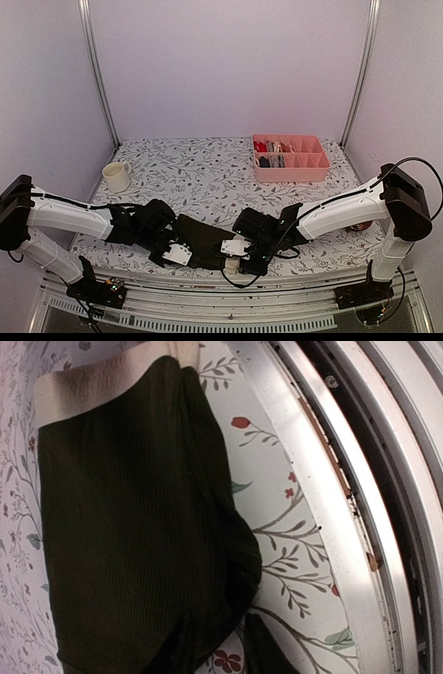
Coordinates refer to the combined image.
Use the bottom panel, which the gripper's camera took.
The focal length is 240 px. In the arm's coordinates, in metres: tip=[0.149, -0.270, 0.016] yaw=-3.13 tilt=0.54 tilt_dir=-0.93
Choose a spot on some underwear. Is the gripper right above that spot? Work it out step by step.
Underwear: at (131, 514)
Where the gripper would land: (223, 619)
Offset right in the image ≈ -0.046 m
Offset up in the image ≈ 0.047 m
Image right, in the arm's axes = (cos(yaw), sin(yaw)) = (cos(-3.13), sin(-3.13)) = (-1.000, -0.012)
Image up, in the arm's axes = (-sin(yaw), cos(yaw)) = (0.012, -1.000)
Move = offset right × image right + offset up × image up = -0.046 × (-1.000, -0.012) + 0.047 × (0.012, -1.000) = (0.047, -0.046) m
Goal = tip + move = (0.149, -0.270) + (0.047, -0.046) = (0.196, -0.316) m
Distance to move = √(0.047² + (-0.046)²) = 0.066 m
Lined up (within 0.02 m)? 0.066 ≥ 0.02, so no
